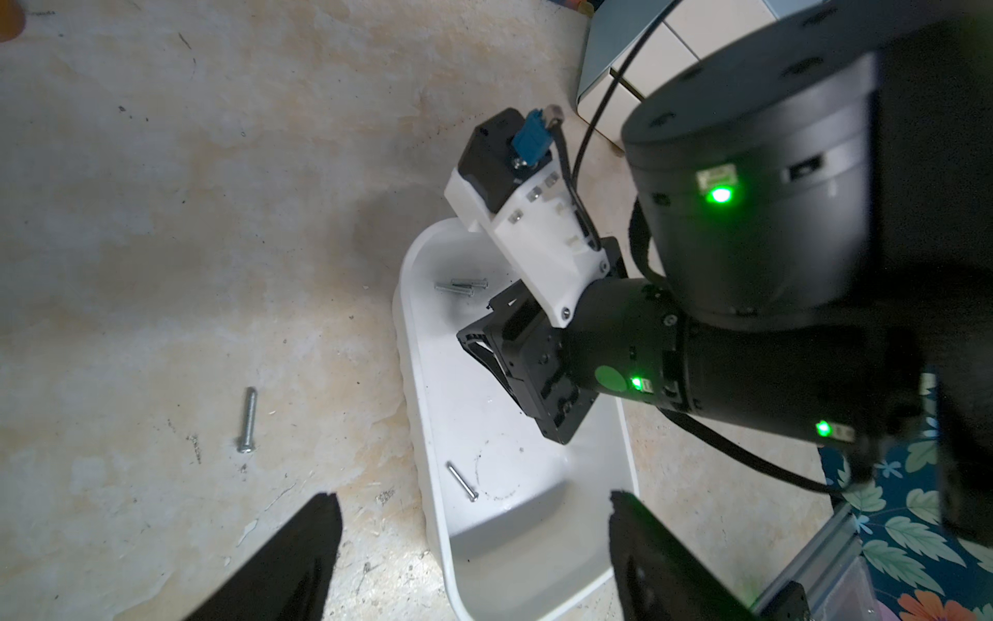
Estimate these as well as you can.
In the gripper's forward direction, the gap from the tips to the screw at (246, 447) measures 87 millimetres.
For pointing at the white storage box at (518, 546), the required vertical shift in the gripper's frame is down.
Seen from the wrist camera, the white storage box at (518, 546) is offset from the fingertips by 27 millimetres right.
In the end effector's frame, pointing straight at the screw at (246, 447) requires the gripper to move down.
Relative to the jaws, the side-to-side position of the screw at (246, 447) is 141 millimetres left.
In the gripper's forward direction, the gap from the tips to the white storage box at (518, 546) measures 99 millimetres.
